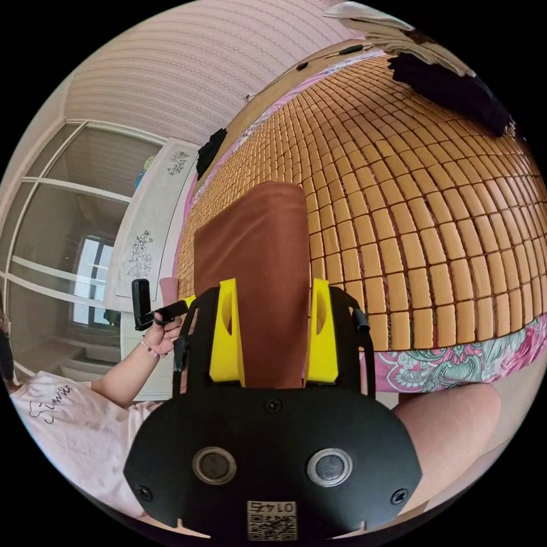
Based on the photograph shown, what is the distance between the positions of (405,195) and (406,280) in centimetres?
9.8

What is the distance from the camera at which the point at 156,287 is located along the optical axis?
3.486 ft

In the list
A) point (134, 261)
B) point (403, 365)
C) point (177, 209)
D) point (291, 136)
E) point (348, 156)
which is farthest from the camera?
point (177, 209)

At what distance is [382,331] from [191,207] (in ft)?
4.393

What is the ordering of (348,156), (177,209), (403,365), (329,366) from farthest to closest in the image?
1. (177,209)
2. (348,156)
3. (403,365)
4. (329,366)

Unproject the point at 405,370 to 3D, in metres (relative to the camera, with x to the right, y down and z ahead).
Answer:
(0.133, 0.096, 0.110)

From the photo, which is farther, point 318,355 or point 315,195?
point 315,195

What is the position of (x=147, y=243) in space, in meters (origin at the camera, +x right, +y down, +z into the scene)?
(-1.011, -0.247, 1.053)

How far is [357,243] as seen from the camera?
0.566 feet

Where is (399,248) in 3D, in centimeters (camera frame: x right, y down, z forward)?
(13.0, -2.7, 13.5)

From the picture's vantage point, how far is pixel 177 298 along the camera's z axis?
86.4 cm

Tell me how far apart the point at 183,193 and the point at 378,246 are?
65.08 inches

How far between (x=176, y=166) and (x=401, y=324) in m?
1.942

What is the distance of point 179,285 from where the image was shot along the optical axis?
0.879 m

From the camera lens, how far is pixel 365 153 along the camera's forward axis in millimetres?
174

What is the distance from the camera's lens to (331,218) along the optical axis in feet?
0.667

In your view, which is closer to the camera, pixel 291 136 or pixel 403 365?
pixel 403 365

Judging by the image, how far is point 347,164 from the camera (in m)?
0.195

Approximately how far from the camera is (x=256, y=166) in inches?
16.72

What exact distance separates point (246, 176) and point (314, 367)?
1.790 ft

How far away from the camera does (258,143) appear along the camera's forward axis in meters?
0.463

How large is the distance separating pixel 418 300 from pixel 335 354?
0.119 metres

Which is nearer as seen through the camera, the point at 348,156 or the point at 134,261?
the point at 348,156
